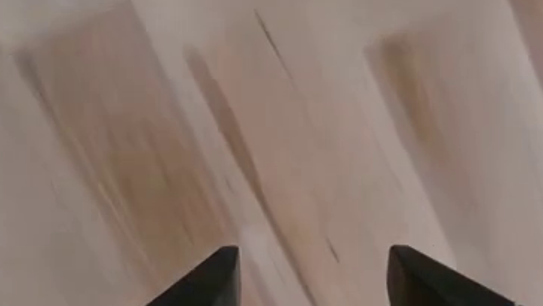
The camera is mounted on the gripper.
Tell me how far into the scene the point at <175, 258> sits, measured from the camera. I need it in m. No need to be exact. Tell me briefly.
About 0.15 m.
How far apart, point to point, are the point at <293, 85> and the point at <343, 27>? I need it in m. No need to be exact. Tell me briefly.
It comes to 0.02 m.
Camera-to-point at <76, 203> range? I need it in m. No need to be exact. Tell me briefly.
Looks like 0.15 m.
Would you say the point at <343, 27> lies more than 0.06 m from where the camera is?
Yes
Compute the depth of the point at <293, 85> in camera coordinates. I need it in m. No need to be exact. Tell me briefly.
Approximately 0.15 m.
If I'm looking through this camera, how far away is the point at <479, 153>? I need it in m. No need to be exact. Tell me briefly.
Looks like 0.15 m.
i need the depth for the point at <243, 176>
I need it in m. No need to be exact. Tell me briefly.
Close to 0.15 m.
